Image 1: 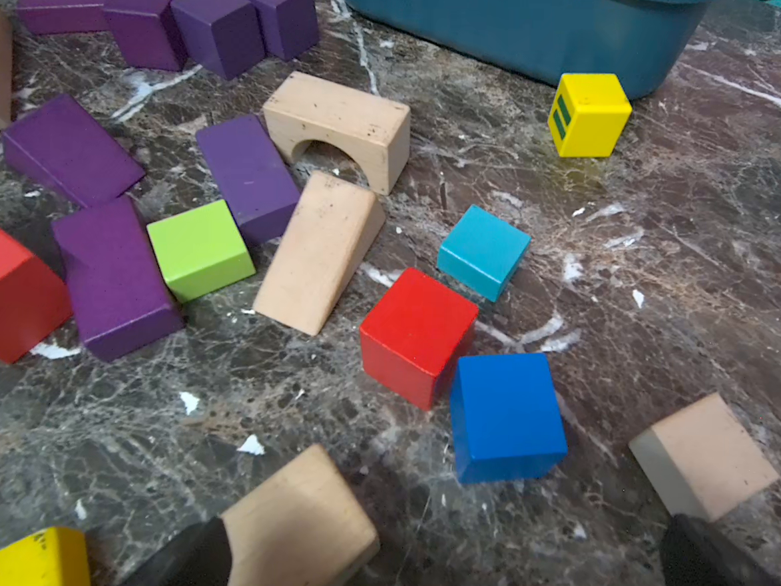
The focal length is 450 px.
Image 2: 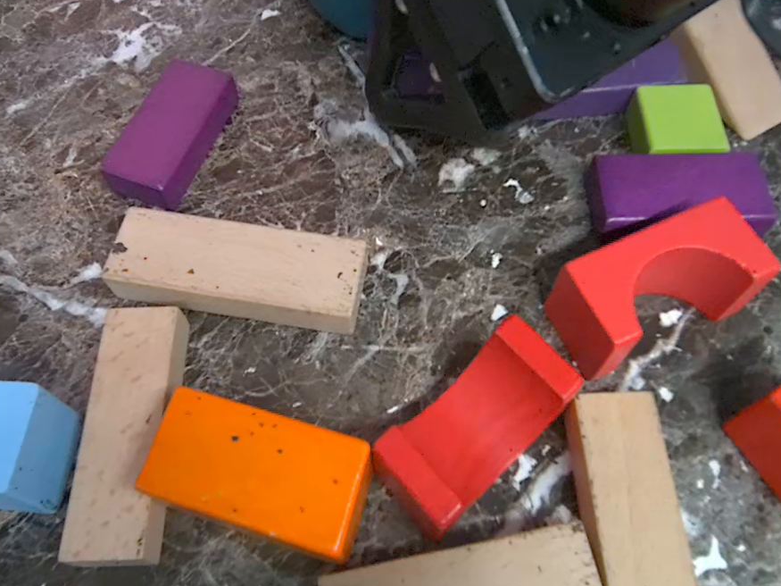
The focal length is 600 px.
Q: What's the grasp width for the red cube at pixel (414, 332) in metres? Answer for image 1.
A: 0.031 m
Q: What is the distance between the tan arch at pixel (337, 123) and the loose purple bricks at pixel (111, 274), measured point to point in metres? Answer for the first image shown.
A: 0.103 m
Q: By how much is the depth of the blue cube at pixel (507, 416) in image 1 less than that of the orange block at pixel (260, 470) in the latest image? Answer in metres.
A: 0.029 m
